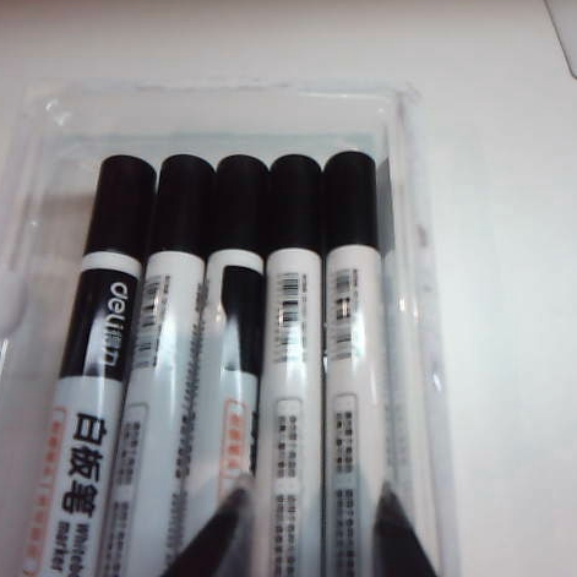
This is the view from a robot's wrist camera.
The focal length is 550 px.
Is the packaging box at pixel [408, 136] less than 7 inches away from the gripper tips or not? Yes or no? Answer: Yes.
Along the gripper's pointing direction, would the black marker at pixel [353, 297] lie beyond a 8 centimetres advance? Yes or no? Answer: No.
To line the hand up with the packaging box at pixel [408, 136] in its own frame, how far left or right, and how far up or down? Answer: 0.9 inches to the right / 1.3 inches up.
